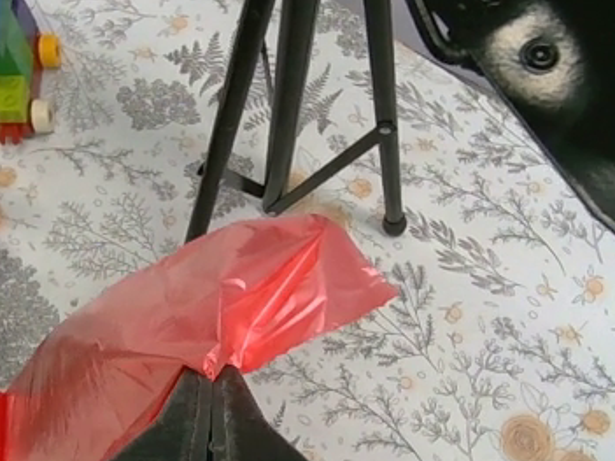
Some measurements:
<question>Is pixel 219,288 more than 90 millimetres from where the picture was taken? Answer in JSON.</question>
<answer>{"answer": true}</answer>
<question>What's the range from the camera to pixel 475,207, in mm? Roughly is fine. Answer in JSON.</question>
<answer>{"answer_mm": 589}</answer>
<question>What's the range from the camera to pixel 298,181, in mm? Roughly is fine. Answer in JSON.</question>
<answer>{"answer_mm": 580}</answer>
